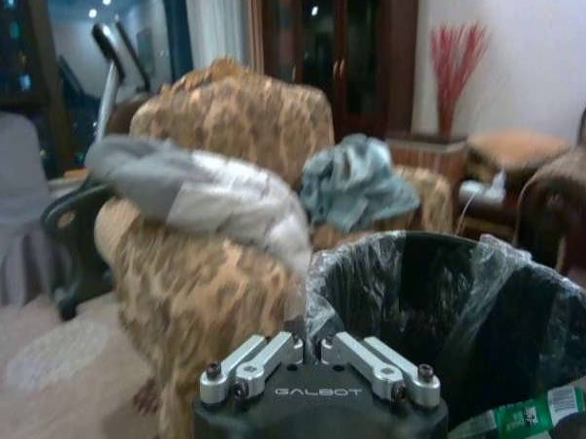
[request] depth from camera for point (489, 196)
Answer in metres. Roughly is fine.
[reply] Maybe 1.69 metres.
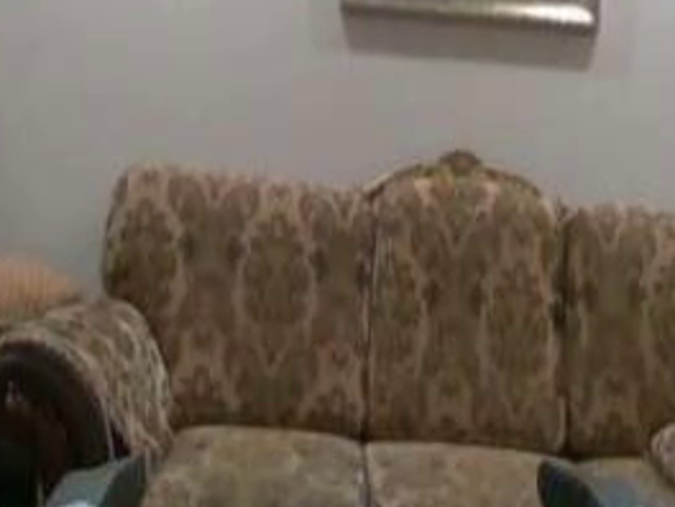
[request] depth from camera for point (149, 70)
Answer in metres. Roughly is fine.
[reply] Maybe 2.57 metres.
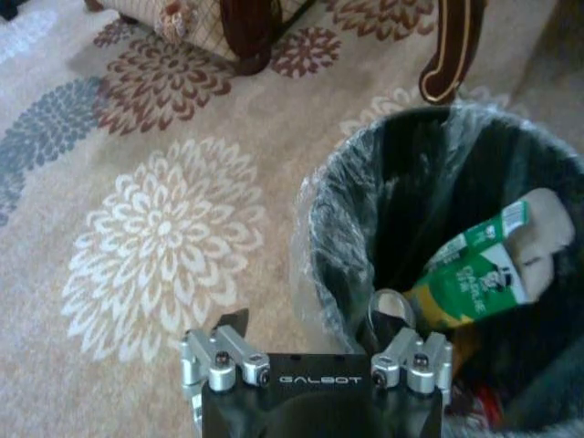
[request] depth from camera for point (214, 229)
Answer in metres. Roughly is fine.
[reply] Maybe 0.66 metres.
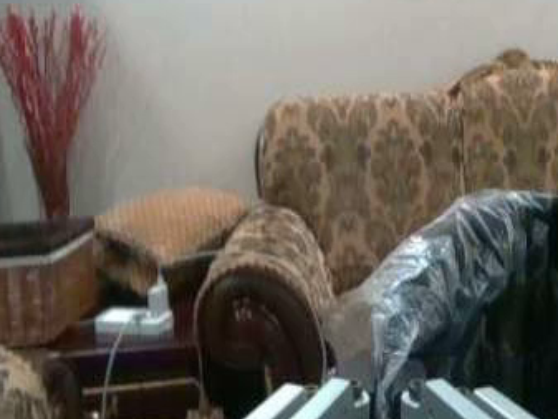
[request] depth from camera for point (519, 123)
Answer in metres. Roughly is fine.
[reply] Maybe 1.91 metres.
